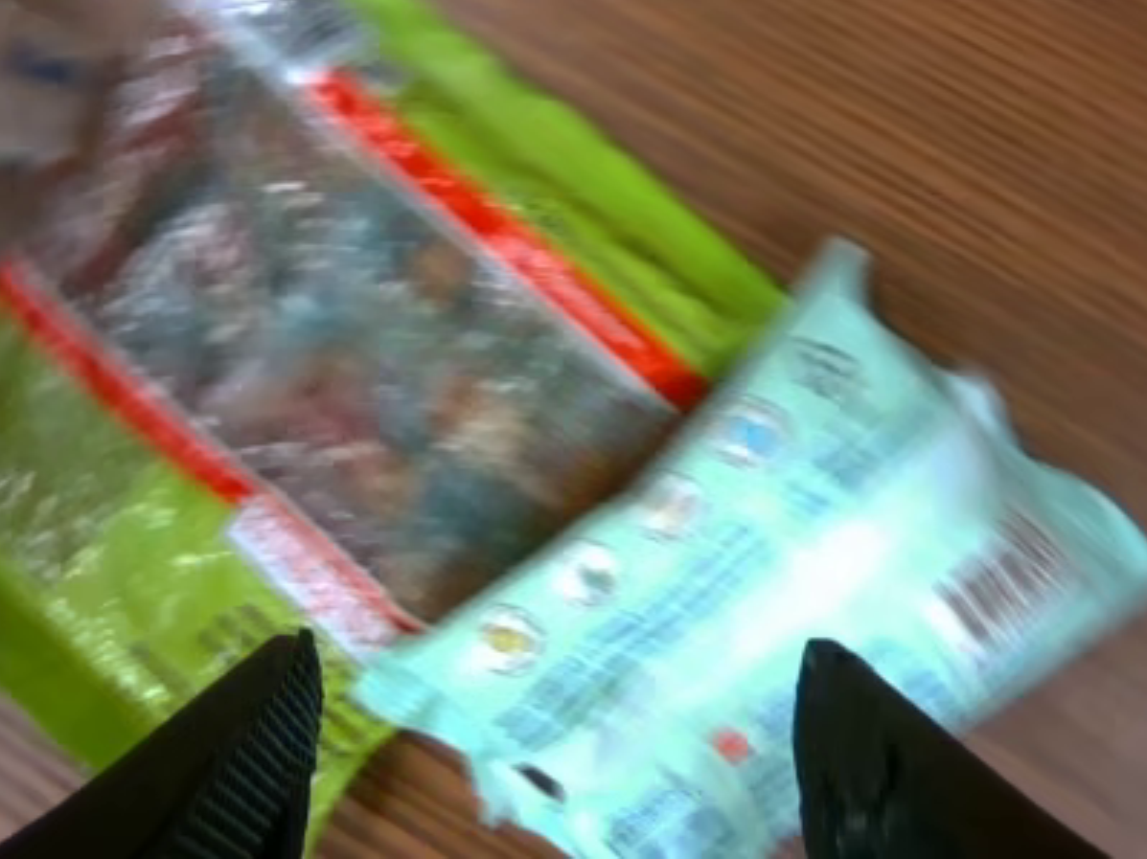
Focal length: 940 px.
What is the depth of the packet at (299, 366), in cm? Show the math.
True size ≈ 15.8 cm
Endpoints: (27, 709), (523, 86)
Size in the image = √((523 - 27)² + (709 - 86)²) = 796 px
Depth = focal length · true size / size in the image = 940 · 15.8 / 796 = 18.7 cm
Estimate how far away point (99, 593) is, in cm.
18.8
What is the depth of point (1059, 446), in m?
0.183
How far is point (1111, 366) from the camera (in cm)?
18.2
